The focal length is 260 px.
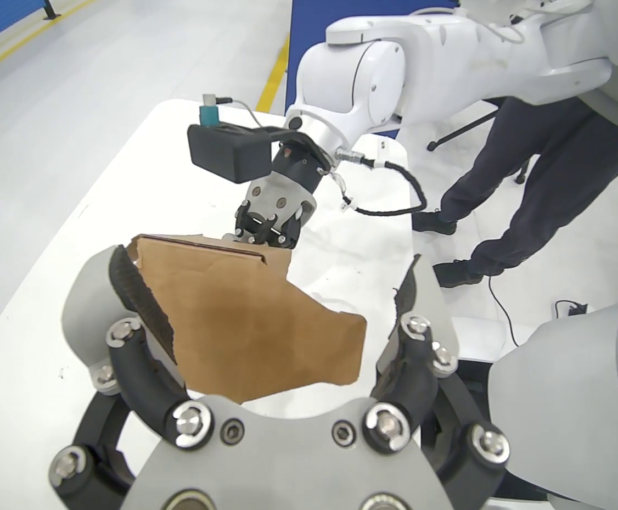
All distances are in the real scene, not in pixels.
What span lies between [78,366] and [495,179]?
1272 millimetres

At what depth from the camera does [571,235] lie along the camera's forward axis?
1535 millimetres

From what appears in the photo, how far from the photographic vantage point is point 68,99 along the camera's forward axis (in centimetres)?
155.7

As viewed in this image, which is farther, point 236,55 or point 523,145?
point 236,55

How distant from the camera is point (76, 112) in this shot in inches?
59.15

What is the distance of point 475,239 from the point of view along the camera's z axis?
4.592 ft

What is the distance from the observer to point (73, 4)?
2298mm

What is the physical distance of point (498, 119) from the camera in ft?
2.755

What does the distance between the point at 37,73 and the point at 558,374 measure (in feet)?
10.251

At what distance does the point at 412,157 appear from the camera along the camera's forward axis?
1.664 metres

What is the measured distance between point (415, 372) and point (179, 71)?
2.516 meters

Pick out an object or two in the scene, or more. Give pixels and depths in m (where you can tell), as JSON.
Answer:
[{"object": "carton", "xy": [251, 321]}, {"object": "blue cabinet", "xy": [361, 2], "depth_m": 0.974}]

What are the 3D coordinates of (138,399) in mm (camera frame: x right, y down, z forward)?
(-45, 38, 64)

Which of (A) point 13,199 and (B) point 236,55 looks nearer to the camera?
(A) point 13,199

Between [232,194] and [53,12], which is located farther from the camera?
[53,12]

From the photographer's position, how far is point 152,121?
548 millimetres

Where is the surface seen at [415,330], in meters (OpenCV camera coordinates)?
(0.036, 0.025, 0.091)

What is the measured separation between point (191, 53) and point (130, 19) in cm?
102.2
